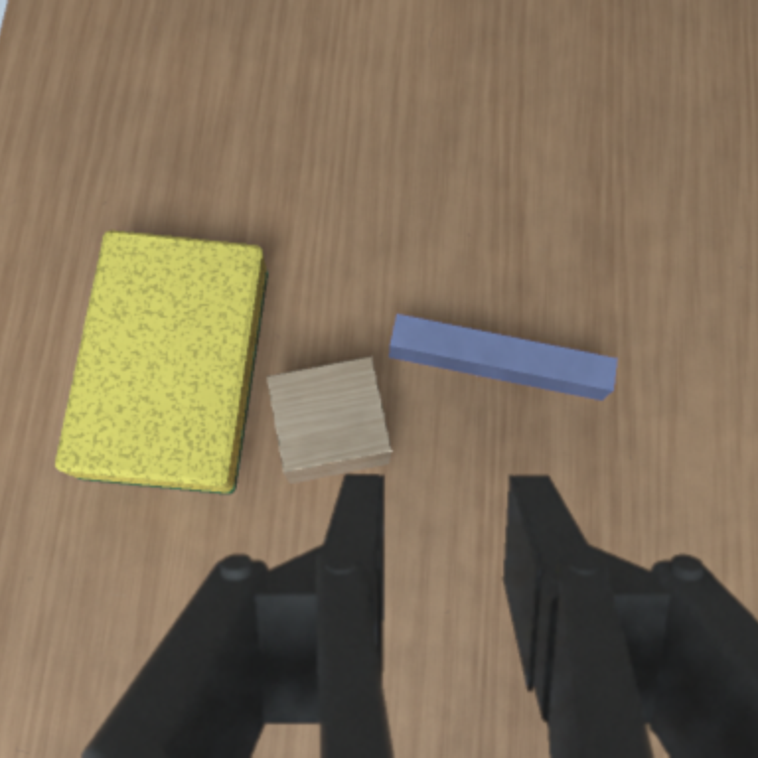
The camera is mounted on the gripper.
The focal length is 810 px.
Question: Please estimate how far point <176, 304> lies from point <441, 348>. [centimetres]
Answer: 10.4

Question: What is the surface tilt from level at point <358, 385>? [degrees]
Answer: 0

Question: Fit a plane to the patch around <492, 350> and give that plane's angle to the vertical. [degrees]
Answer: 90

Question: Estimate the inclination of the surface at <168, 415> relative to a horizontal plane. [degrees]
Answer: 0

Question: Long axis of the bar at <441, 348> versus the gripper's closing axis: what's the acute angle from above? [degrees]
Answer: 11

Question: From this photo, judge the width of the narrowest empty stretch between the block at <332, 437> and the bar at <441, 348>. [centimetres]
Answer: 1.1

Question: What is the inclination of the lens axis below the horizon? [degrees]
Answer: 74

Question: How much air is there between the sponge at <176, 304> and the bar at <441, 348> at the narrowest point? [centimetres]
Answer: 5.4

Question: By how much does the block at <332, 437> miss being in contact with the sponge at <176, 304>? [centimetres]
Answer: 0.9

